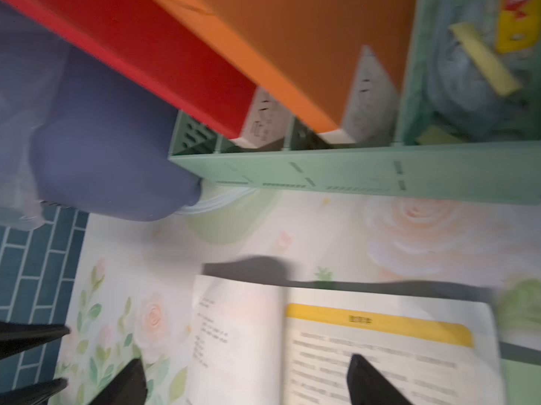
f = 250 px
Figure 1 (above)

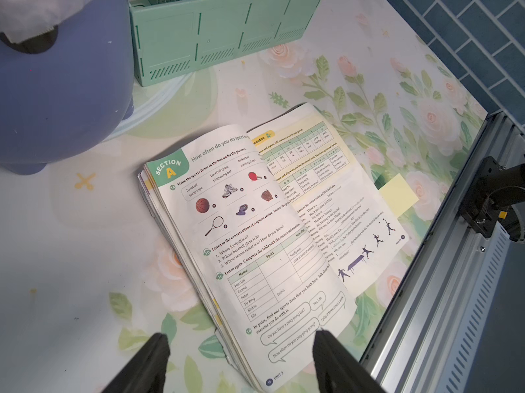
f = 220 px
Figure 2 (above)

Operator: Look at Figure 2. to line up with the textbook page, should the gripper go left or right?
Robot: right
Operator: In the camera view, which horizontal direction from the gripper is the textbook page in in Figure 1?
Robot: right
